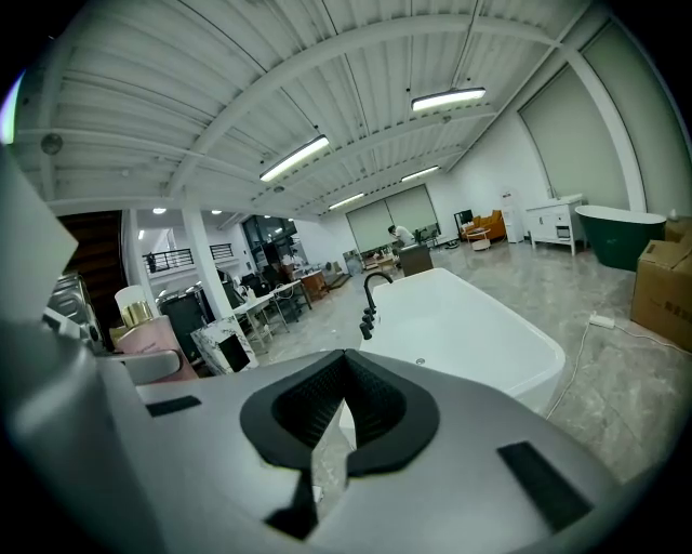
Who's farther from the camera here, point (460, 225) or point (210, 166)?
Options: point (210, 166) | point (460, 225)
point (460, 225)
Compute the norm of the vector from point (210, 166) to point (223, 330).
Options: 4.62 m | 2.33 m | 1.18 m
2.33 m
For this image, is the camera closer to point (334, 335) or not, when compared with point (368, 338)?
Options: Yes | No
No
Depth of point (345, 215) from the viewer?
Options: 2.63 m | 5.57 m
5.57 m
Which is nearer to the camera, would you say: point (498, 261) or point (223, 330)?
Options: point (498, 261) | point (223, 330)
point (223, 330)
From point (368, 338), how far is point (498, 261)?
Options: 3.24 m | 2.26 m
3.24 m
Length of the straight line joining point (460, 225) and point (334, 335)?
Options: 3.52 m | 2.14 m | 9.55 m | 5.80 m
5.80 m
